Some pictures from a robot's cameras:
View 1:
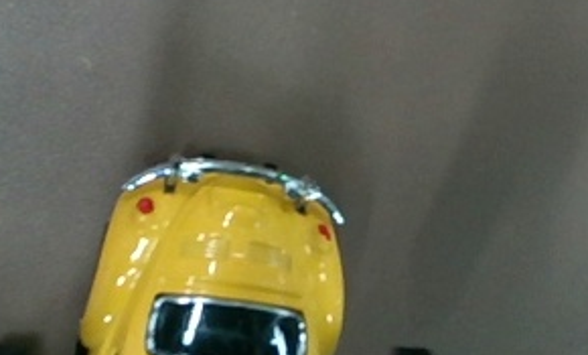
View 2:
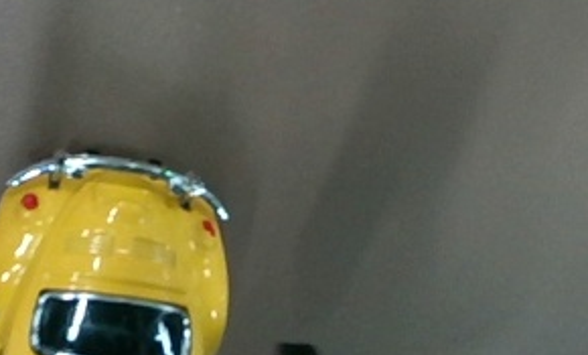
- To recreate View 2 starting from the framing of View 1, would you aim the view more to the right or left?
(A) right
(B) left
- (A)
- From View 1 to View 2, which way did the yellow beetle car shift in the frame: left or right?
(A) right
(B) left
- (B)
